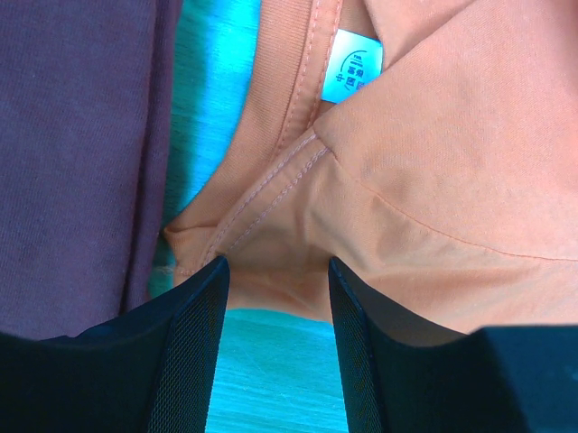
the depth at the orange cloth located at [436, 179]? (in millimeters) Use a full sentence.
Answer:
The orange cloth located at [436, 179] is at a depth of 143 mm.
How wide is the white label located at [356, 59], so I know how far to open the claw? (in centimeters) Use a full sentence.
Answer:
In reality, the white label located at [356, 59] is 1.9 cm wide.
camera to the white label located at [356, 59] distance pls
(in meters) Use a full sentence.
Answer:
The white label located at [356, 59] is at a depth of 0.130 m.
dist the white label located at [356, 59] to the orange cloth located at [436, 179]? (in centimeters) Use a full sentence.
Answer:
The distance of the white label located at [356, 59] from the orange cloth located at [436, 179] is about 5.7 cm.
